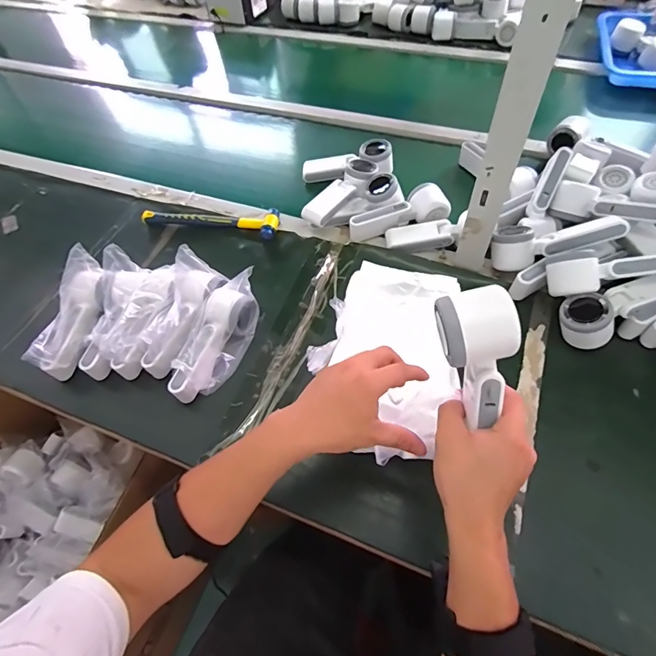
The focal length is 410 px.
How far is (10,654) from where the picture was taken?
0.880ft

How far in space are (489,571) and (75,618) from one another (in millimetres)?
309

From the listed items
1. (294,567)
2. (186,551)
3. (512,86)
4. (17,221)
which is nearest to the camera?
(186,551)

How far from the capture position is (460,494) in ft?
1.080

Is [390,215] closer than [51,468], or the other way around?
[390,215]

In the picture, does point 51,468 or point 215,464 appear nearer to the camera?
point 215,464

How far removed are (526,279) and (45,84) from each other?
1500 millimetres

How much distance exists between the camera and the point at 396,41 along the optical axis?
105.8 centimetres

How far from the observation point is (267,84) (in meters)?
1.633

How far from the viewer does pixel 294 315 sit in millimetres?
619

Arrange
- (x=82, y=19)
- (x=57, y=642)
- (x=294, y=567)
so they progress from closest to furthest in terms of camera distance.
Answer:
(x=57, y=642), (x=294, y=567), (x=82, y=19)

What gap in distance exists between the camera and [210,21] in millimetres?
1230

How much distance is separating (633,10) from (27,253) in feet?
5.029

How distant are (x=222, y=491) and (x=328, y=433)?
106 millimetres

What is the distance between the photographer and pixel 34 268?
743 mm

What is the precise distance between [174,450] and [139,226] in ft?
1.422

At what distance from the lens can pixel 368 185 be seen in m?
0.700

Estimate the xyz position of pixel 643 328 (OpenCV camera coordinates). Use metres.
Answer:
(0.413, 0.000, 0.540)

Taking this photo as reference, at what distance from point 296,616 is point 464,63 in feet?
4.153

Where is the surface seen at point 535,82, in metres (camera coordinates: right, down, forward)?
(0.202, -0.239, 0.402)

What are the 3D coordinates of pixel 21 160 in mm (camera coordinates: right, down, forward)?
(-705, -385, 949)

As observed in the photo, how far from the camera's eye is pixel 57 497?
75.6cm

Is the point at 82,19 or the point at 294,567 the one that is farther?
the point at 82,19
